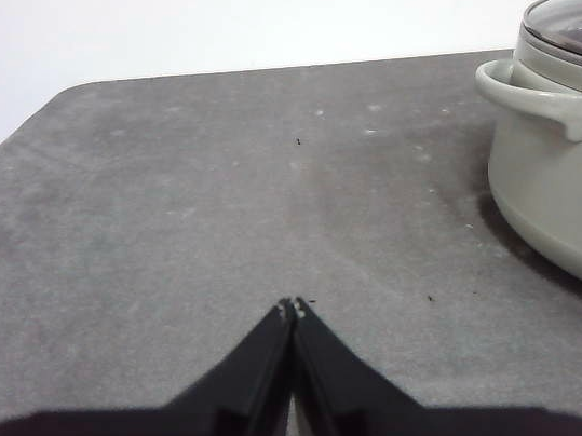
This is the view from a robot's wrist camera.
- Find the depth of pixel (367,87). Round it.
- It's about 64 cm away.
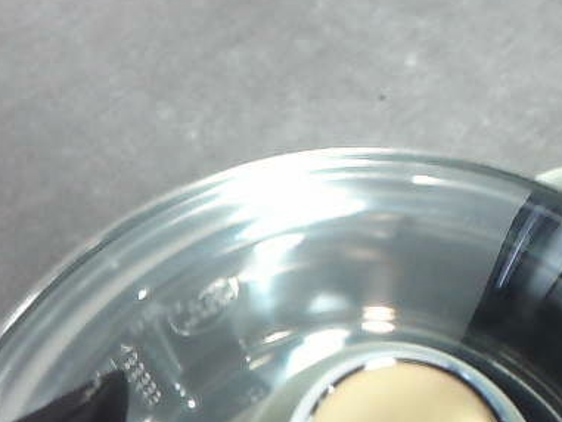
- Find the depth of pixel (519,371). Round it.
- It's about 26 cm away.
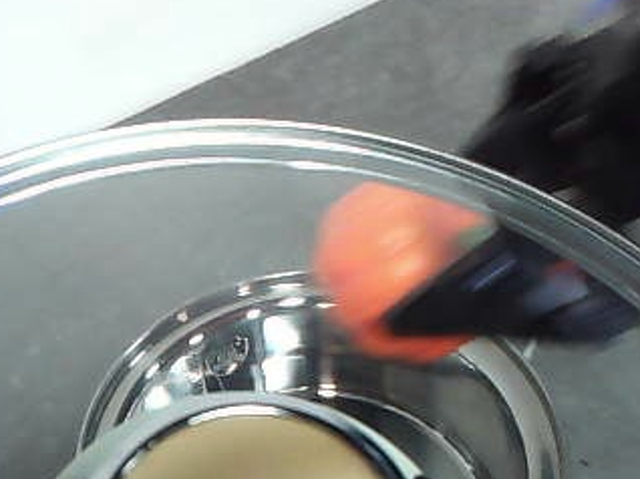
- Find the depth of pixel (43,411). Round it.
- It's about 56 cm away.
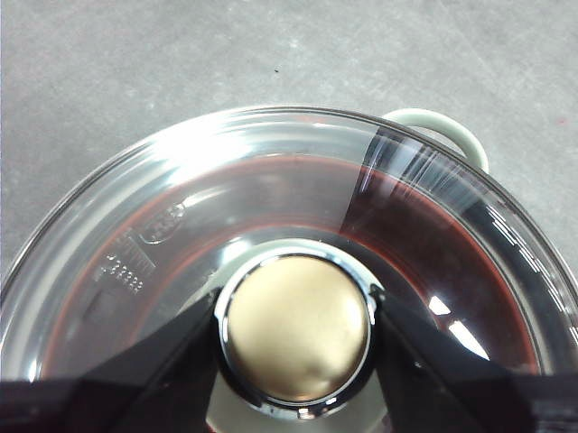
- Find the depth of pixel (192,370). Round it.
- It's about 10 cm away.
